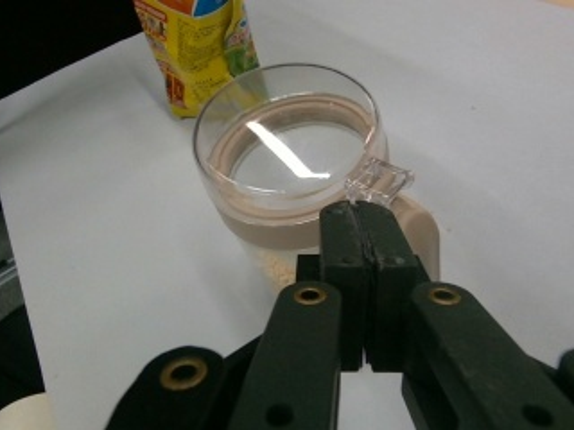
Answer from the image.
Query: Has point column 393, row 104 got more than 140mm of space between it and the camera?
Result: yes
Query: Give the pixel coordinates of the yellow printed plastic pouch.
Result: column 198, row 47
Query: Which one is closer up, point column 522, row 223 or point column 329, row 309?
Result: point column 329, row 309
